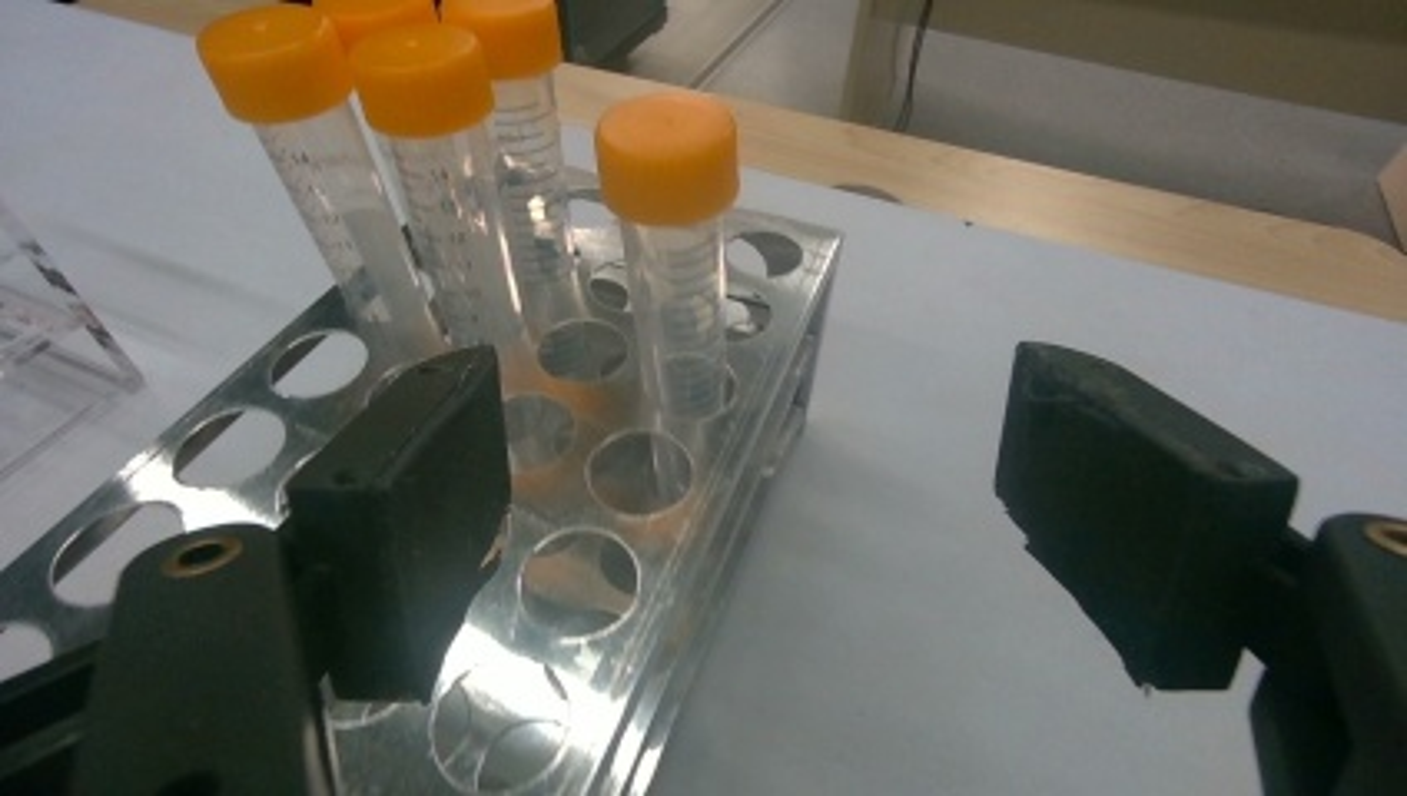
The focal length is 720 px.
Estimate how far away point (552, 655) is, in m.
0.107
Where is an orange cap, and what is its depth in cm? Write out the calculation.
Pixel: (665, 134)
Edge pixels: (598, 159), (735, 159)
Span in the image = 735 − 598 = 137 px
Real span ≈ 1.9 cm
Depth = focal length × real span / span in the image = 720 × 1.9 / 137 = 10.0 cm
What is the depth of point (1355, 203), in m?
1.631
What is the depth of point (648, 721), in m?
0.104
